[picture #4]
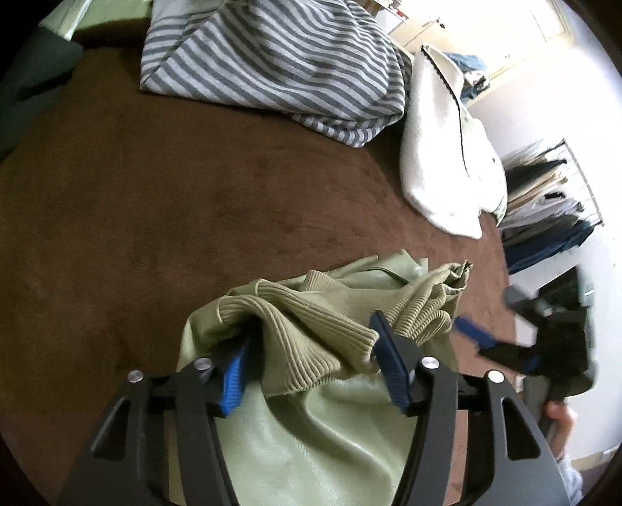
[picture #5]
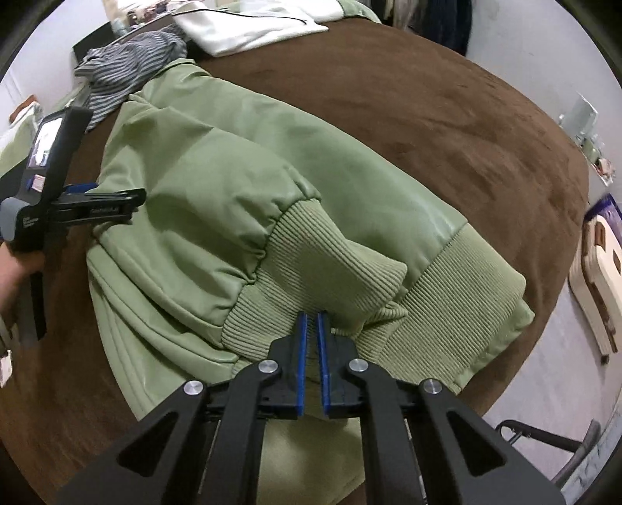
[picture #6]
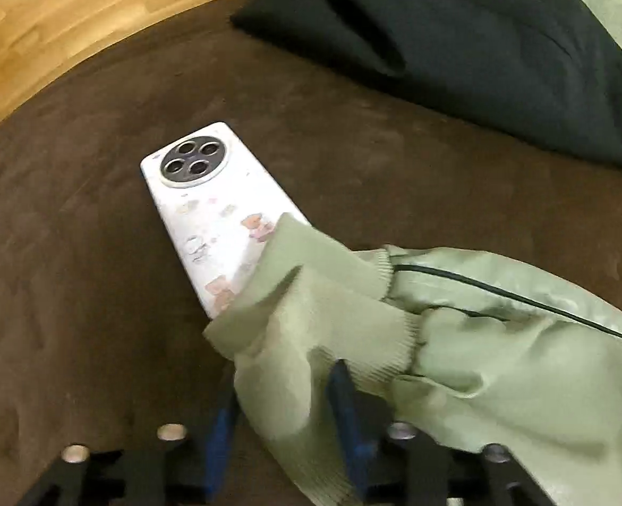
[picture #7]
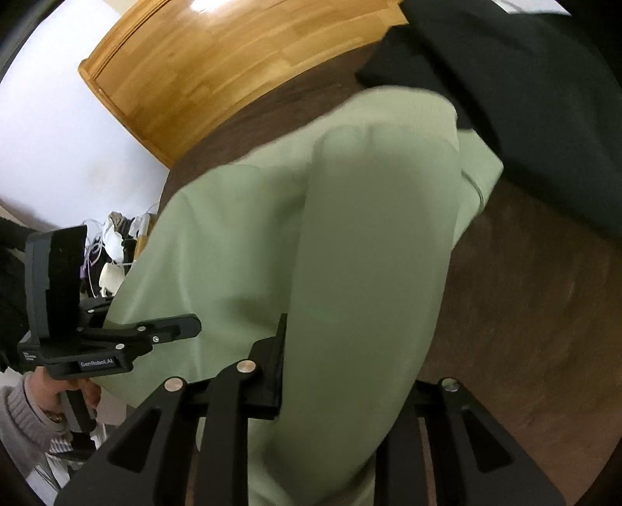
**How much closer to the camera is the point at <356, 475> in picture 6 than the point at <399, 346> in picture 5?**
51 mm

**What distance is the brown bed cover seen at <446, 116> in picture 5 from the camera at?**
about 235 mm

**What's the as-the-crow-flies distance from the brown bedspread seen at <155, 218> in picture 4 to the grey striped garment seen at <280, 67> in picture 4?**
about 231 mm

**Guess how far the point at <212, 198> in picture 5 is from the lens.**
about 134 mm

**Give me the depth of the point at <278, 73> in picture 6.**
about 308 mm

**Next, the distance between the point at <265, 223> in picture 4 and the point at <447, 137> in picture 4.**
about 360 mm

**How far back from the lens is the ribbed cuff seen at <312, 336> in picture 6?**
about 127 mm

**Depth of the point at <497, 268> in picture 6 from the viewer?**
about 150 mm

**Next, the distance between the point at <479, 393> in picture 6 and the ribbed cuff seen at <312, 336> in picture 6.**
about 76 mm

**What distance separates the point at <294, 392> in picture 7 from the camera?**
about 62 mm

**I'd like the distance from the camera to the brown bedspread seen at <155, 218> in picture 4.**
about 165 mm

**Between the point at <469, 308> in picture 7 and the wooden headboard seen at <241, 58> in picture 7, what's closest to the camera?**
the point at <469, 308> in picture 7

